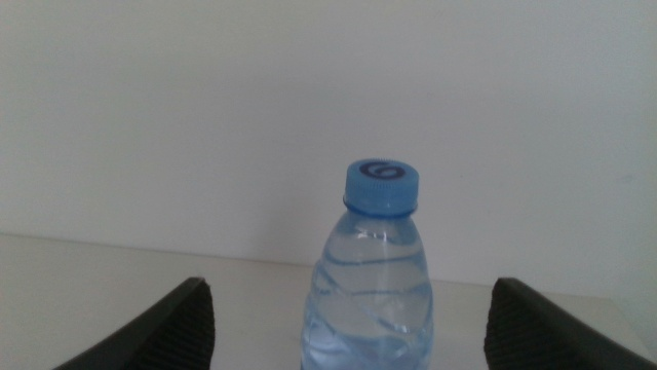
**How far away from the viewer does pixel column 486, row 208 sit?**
38.3cm.

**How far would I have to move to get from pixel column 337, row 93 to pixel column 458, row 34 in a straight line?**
9.4cm.

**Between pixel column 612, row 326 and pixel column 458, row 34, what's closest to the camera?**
Pixel column 458, row 34.

